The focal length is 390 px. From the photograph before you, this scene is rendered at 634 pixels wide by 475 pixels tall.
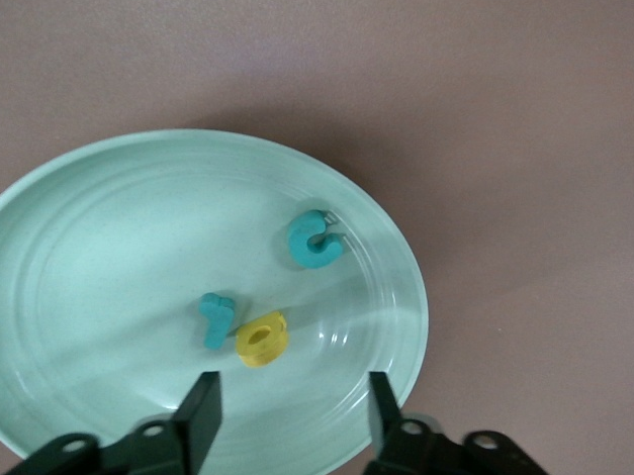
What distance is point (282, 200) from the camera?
16.7cm

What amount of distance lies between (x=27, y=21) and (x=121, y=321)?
0.404ft

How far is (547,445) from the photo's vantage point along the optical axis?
10.63 inches

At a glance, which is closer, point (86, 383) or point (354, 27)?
point (354, 27)

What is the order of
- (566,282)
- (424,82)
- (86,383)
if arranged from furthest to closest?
(566,282) → (86,383) → (424,82)

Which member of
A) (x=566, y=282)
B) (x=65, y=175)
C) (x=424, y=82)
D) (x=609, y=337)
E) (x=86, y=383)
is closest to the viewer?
(x=65, y=175)

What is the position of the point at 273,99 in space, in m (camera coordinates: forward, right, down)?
(0.157, -0.017, -0.055)

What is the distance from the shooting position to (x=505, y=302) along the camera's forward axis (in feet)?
0.704

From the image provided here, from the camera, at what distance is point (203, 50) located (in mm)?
147

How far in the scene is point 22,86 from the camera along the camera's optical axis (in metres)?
0.143

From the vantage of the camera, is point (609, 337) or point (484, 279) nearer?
point (484, 279)

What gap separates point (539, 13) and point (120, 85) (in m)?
0.168

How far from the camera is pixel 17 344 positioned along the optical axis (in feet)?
0.556

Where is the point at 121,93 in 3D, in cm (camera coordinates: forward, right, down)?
(14.8, -7.4, -5.5)

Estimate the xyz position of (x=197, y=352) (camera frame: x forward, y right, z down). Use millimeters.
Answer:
(194, -59, 57)

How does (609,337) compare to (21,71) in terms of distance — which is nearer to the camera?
(21,71)

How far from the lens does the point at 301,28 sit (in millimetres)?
148

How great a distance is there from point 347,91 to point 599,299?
19.0 cm

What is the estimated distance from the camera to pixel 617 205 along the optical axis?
7.88 inches

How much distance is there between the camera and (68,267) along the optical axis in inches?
6.56

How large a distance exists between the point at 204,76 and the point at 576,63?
0.515 feet

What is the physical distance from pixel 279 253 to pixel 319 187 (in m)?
0.039

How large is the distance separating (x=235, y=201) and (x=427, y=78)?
9.5 cm
